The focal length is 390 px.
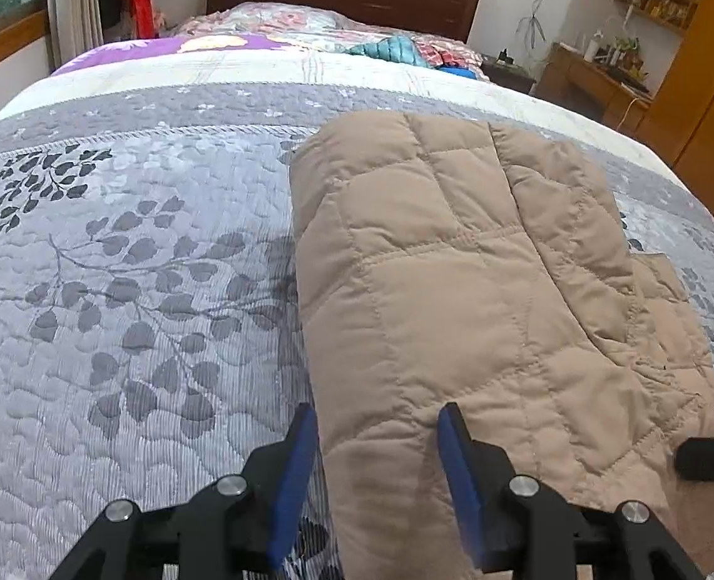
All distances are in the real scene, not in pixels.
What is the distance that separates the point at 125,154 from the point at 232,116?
0.414ft

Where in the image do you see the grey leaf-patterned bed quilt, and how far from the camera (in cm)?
[82, 286], 21.8 cm

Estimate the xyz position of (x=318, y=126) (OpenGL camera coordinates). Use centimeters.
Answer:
(-4.3, 17.6, -38.3)

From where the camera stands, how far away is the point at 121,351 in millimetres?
198

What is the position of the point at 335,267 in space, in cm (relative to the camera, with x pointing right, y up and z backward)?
(-1.0, 1.0, -16.7)

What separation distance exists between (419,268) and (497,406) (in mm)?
65

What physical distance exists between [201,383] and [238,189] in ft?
0.57

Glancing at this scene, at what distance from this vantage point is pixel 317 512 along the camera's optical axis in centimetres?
16.1

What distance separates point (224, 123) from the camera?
368 millimetres

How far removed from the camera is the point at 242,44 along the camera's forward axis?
0.81 m

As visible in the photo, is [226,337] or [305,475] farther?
[226,337]

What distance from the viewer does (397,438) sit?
0.399 feet

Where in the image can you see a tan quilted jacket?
[464, 299]

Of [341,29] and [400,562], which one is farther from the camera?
[341,29]

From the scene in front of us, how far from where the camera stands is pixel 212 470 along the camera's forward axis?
6.53 inches

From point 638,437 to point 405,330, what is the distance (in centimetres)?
12.8

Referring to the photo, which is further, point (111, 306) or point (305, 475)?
point (111, 306)

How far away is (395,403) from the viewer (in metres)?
0.13

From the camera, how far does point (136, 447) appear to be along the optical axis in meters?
0.17
